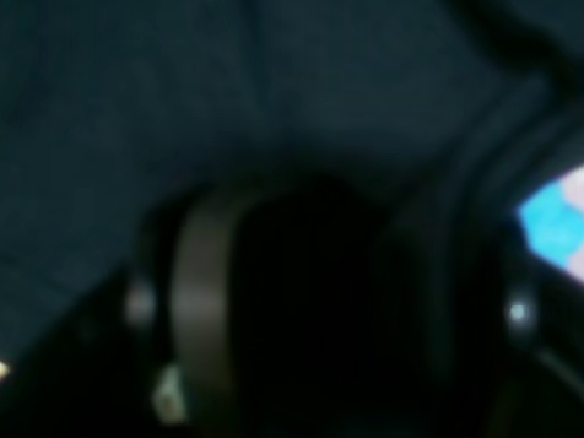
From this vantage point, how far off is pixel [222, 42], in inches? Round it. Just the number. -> 5
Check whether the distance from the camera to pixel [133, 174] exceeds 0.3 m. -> no
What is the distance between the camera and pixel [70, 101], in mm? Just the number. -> 136
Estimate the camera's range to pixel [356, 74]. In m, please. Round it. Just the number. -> 0.11
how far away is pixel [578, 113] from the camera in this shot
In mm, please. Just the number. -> 98
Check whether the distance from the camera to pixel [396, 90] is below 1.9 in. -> no
